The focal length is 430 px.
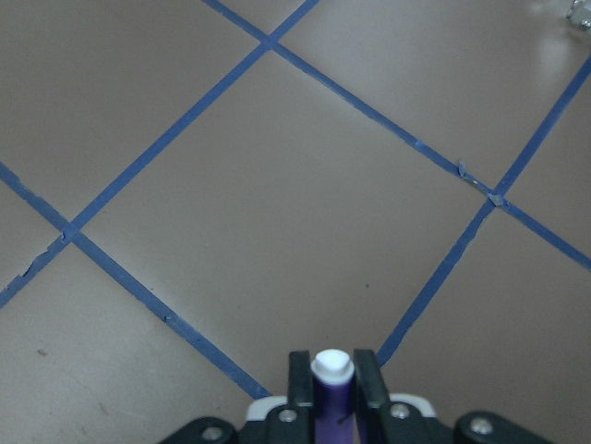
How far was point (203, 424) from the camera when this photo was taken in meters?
0.108

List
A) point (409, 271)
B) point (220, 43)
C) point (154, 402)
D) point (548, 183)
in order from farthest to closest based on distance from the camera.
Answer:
point (220, 43) → point (548, 183) → point (409, 271) → point (154, 402)

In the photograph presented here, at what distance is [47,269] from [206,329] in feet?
0.424

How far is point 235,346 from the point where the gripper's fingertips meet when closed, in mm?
166

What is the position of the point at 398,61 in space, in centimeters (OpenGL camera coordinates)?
(9.5, 15.3, -40.3)

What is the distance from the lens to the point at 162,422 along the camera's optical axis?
11.58 inches

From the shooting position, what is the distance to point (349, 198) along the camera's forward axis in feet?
1.166

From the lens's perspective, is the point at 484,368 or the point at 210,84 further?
the point at 210,84

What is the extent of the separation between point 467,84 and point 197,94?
248 millimetres

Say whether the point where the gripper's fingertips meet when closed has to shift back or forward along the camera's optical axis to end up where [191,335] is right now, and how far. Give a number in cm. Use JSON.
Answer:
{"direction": "forward", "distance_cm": 15.3}

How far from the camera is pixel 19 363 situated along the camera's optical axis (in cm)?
30.1

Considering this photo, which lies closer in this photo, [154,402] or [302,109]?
[154,402]

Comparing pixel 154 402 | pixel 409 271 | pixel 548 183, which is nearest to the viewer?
pixel 154 402

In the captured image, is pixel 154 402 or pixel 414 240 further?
pixel 414 240

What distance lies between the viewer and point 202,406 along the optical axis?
0.299m

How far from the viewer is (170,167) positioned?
355mm

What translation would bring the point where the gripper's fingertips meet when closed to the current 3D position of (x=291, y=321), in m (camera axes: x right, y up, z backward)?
(-0.017, -0.016, -0.160)

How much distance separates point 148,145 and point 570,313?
366mm

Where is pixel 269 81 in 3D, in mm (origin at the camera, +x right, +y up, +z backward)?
(-26, 128, -388)

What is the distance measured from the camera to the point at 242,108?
0.377 m

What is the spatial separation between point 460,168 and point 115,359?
31.2 cm

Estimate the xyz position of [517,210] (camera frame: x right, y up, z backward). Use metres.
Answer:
(0.185, 0.011, -0.360)

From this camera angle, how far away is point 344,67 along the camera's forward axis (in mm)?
397

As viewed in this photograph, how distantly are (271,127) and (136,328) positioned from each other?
19.6 centimetres

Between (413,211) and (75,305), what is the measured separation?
27.2 cm

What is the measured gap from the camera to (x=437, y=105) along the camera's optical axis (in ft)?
1.277

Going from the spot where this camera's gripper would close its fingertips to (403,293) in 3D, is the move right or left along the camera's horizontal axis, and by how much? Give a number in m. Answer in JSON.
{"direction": "right", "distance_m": 0.069}
